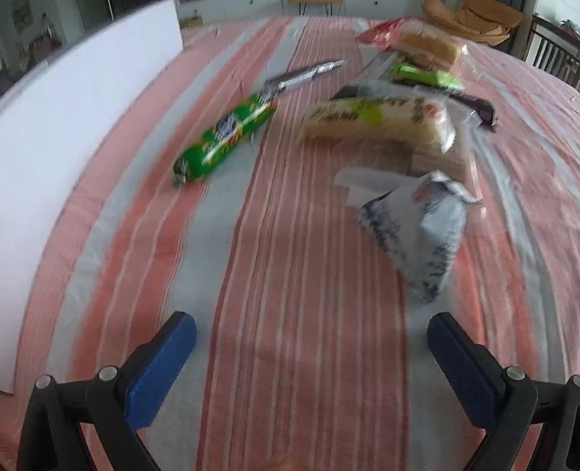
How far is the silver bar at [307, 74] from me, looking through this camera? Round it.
Looks like 9 inches.

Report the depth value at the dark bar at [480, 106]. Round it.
7 inches or so.

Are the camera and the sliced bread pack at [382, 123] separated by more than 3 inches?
yes

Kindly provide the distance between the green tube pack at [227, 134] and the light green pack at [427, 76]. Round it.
approx 7 inches

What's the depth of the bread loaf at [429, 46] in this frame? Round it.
Somewhere near 9 inches.

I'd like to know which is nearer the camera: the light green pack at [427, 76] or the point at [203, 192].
Looks like the point at [203, 192].

